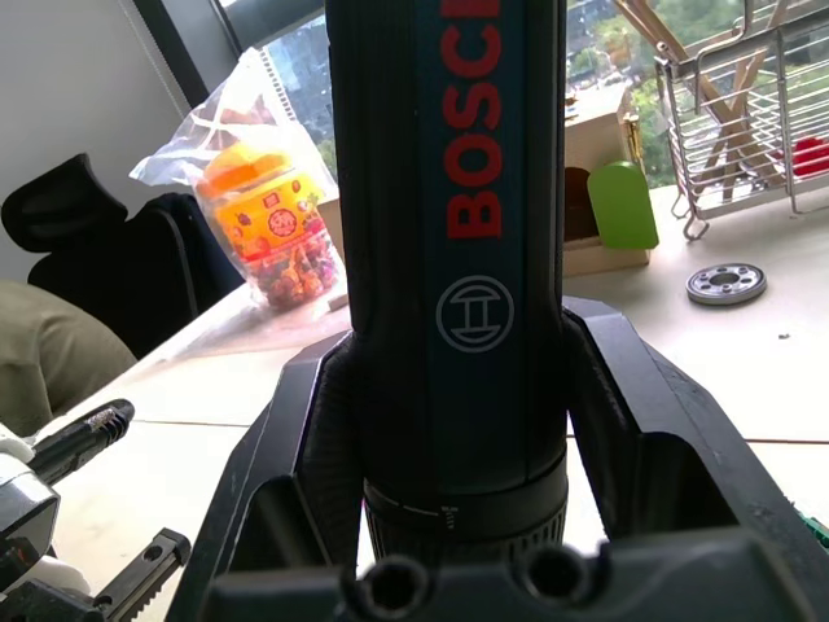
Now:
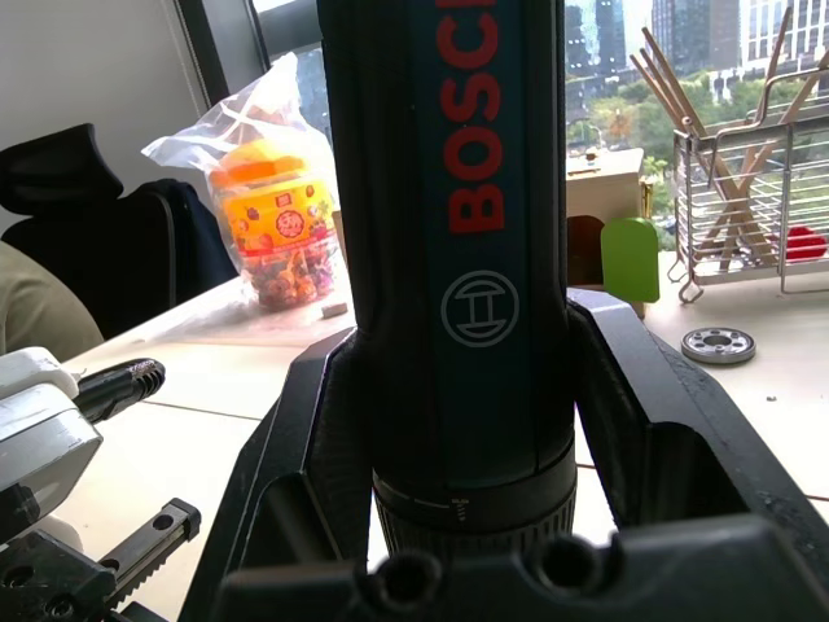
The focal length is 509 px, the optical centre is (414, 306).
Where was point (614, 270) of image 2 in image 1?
[608, 220]
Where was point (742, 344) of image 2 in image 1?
[752, 278]
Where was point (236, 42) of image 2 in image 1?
[207, 40]
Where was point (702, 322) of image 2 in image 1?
[709, 259]
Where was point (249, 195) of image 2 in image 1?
[238, 200]
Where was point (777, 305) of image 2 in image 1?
[790, 227]
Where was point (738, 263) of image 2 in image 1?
[746, 188]
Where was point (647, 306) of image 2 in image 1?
[649, 252]
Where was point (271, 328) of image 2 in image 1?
[282, 329]
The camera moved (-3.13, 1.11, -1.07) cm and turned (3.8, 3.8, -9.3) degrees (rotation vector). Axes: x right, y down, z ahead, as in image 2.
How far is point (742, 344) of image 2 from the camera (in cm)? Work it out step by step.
Same point in image 1: (752, 278)
Lens distortion: small
With the camera's turn undone = (752, 278) rotated by (-3.8, -3.8, 9.3) degrees = (703, 362)
Disparity in x = 703 - 742 = -39 px
Pixels from centre = 703 - 414 = 289 px
Depth = (focal length * move right - pixels from centre * move ahead) / disparity = (509 * (-3.13) - 289 * (-1.07)) / (-39) = (-1593.17 - (-309.23)) / (-39) = -1283.94 / (-39) = 32.9 cm
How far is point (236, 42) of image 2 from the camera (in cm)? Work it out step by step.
Same point in image 1: (207, 40)
Lens distortion: small
With the camera's turn undone = (207, 40) rotated by (-3.8, -3.8, 9.3) degrees = (218, 43)
Disparity in x = 218 - 236 = -18 px
Pixels from centre = 218 - 414 = -196 px
Depth = (focal length * move right - pixels from centre * move ahead) / disparity = (509 * (-3.13) - (-196) * (-1.07)) / (-18) = (-1593.17 - 209.72) / (-18) = -1802.89 / (-18) = 100.2 cm
